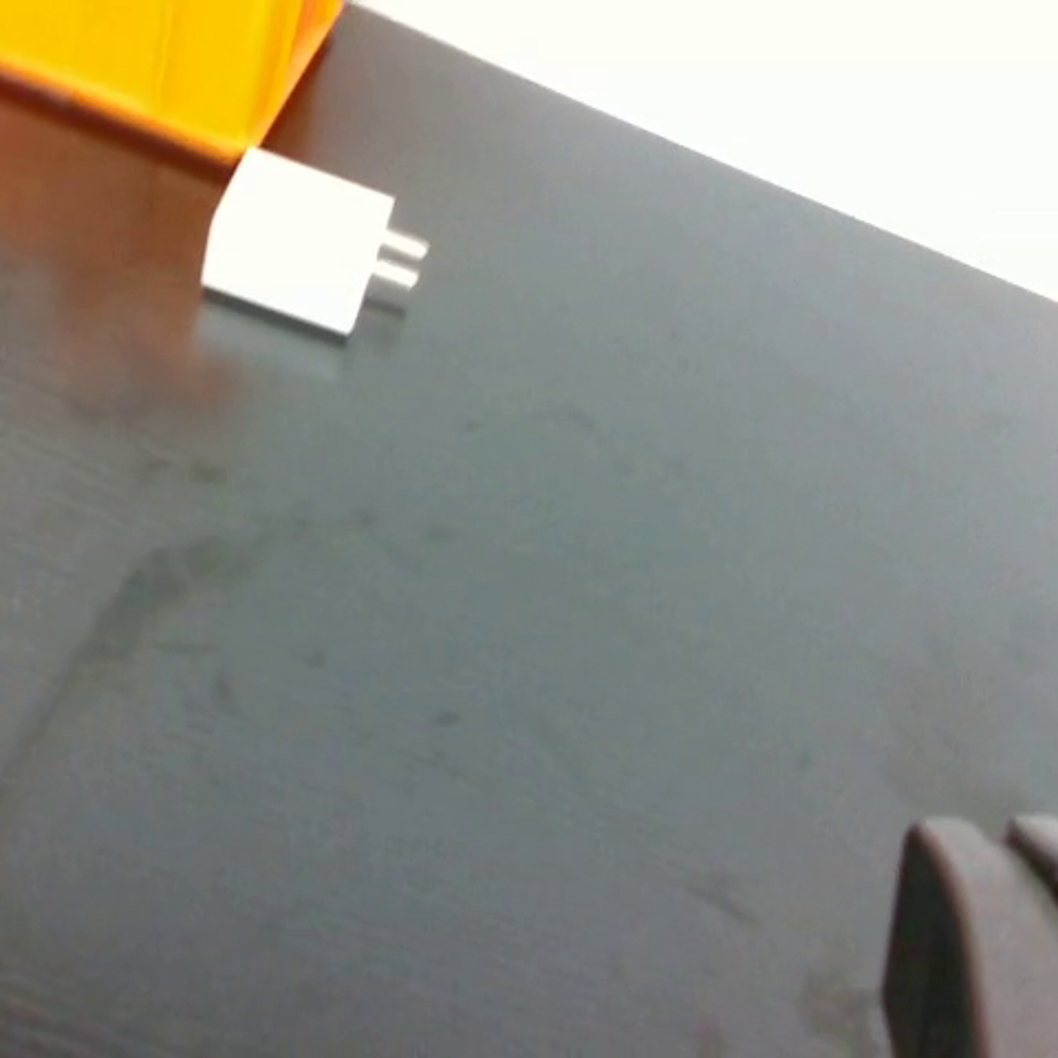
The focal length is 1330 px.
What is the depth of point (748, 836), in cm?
37.8
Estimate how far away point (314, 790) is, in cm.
34.5
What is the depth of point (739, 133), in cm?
63.2
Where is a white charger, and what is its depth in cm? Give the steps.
Position in the image: (303, 236)
Endpoints: (292, 316), (339, 179)
Size in the image = √((339 - 292)² + (316 - 179)²) = 145 px
Physical size ≈ 5.0 cm
Distance from the camera = focal length · physical size / size in the image = 1330 · 5.0 / 145 = 45.9 cm
